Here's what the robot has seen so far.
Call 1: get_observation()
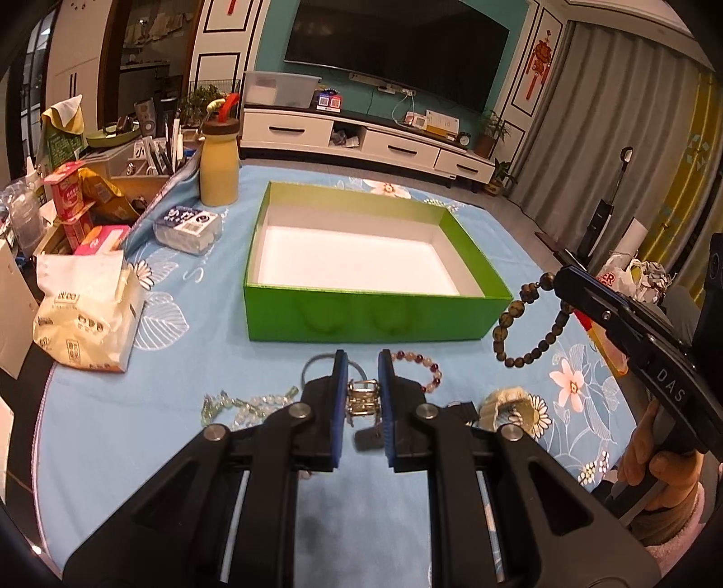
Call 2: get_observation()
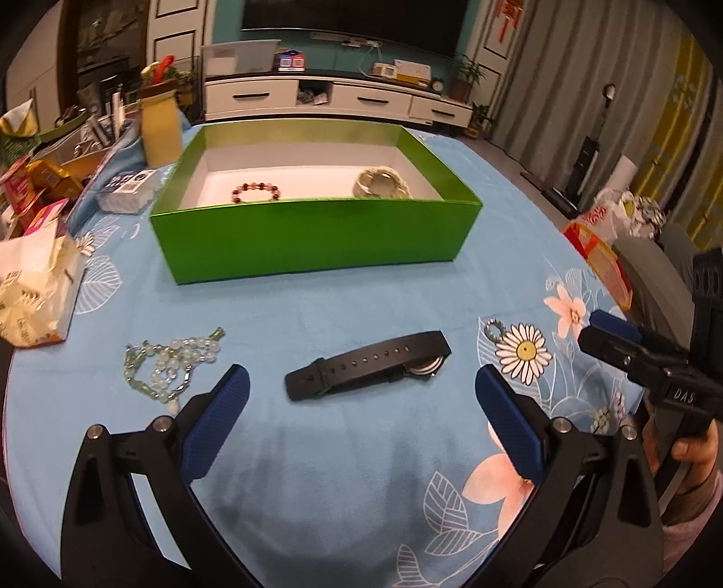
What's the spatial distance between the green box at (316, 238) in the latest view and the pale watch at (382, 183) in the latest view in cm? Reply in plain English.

Around 14.8 cm.

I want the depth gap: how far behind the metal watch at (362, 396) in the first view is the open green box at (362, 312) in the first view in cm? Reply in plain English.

Around 13.4 cm, I think.

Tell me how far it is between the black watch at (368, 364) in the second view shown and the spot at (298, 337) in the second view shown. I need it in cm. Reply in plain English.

It's about 6.0 cm.

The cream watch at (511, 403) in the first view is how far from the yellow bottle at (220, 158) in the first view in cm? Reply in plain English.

My estimate is 50.1 cm.

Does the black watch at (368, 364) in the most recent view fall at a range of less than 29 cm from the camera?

Yes.

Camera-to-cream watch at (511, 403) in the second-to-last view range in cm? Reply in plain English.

About 23.4 cm.

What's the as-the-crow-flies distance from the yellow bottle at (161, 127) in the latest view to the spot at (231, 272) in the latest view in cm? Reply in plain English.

Roughly 30.7 cm in a straight line.

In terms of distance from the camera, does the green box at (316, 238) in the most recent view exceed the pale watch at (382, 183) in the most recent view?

No.

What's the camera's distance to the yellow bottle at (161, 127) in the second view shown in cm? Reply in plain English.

Looks like 28.3 cm.

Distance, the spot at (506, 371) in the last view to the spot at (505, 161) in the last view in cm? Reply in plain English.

250.9 cm or so.

